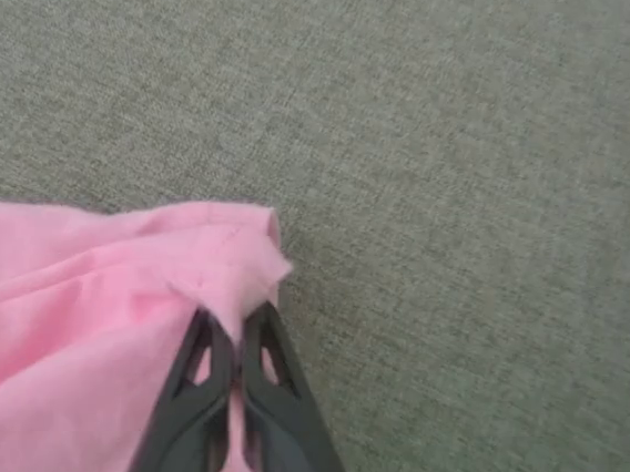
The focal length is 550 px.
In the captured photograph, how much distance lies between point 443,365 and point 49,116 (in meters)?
0.117

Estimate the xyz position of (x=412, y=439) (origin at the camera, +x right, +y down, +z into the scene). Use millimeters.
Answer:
(21, 45, 124)

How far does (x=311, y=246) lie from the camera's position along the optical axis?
13.6cm

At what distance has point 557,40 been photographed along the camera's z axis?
0.567 feet

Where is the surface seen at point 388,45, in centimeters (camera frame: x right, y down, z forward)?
(2.1, -5.5, 16.3)

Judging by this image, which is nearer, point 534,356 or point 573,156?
point 534,356

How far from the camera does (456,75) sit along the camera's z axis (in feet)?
0.531

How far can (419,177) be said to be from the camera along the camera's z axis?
147 millimetres

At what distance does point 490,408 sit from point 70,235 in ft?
0.341

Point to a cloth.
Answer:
(239, 274)

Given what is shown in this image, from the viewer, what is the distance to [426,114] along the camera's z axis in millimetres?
155

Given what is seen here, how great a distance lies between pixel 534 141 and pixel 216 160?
86 millimetres

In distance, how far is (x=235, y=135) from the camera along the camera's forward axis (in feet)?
0.472

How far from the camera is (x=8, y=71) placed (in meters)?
0.141

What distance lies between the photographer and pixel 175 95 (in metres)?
0.145

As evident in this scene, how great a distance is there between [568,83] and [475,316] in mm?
78

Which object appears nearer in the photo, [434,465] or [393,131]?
[434,465]
